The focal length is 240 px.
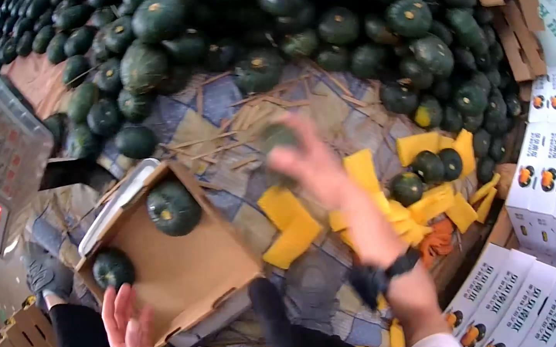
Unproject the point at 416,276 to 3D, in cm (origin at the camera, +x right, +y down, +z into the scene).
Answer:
(18.1, 13.4, 25.3)

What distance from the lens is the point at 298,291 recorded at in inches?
16.77

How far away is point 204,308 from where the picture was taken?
1.187 ft

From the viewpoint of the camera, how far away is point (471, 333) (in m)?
0.309

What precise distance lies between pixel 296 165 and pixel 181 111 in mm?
300

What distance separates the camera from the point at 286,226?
18.19 inches

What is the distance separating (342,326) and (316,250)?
0.213 metres

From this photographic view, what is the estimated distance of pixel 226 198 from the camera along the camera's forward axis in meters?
0.468

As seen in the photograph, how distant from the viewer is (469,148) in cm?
48.7

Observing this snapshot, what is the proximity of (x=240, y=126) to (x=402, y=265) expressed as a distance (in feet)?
1.225

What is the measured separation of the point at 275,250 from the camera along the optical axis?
0.461 meters

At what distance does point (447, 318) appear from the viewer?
1.313ft

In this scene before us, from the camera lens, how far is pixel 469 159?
502 millimetres

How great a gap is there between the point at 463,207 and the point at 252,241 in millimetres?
575

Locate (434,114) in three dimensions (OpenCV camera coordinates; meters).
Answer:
(0.373, -0.150, 0.472)

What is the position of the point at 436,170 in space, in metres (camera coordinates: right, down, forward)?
(0.352, -0.011, 0.445)
